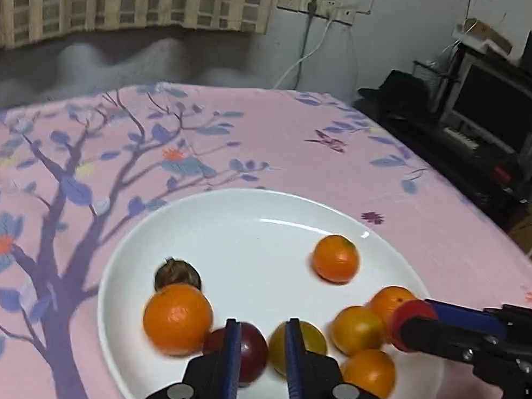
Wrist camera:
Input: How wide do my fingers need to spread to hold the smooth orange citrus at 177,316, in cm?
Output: approximately 4.1cm
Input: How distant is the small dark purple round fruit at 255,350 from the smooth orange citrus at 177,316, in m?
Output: approximately 0.049m
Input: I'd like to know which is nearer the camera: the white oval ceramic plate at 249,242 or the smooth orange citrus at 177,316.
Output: the smooth orange citrus
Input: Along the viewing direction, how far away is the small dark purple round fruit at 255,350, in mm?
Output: approximately 186mm
